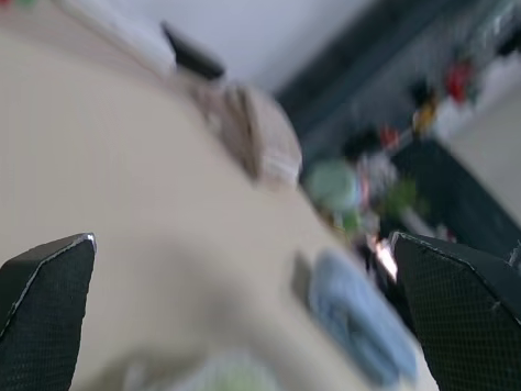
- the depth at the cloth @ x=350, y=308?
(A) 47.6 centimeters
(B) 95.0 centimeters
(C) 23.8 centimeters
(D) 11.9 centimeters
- A
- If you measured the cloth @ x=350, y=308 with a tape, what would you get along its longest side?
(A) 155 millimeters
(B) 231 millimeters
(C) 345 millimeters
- A
